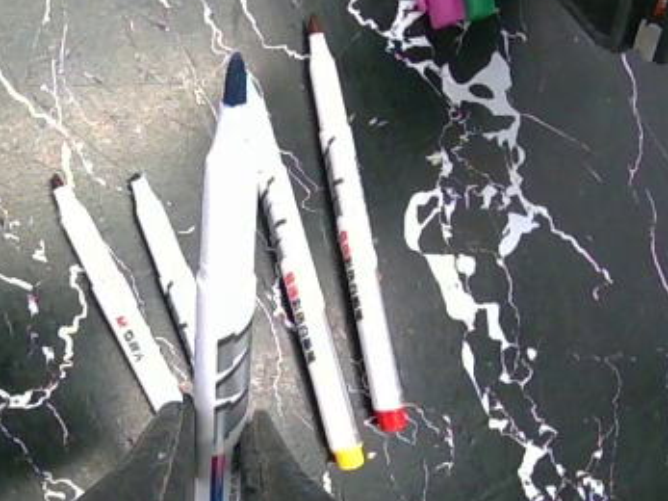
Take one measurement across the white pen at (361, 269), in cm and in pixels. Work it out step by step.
Physical span ≈ 13.4 cm
Edges: (312, 16), (392, 430)
Span in pixels = √((392 - 312)² + (430 - 16)²) = 422 px
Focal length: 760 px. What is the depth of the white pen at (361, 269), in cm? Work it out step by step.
Distance = focal length · physical span / span in pixels = 760 · 13.4 / 422 = 24.1 cm
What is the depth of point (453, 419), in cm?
26.6
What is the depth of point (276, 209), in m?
0.231
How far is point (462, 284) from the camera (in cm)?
26.2
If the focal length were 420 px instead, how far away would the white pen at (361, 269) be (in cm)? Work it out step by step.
Distance = focal length · physical span / span in pixels = 420 · 13.4 / 422 = 13.3 cm
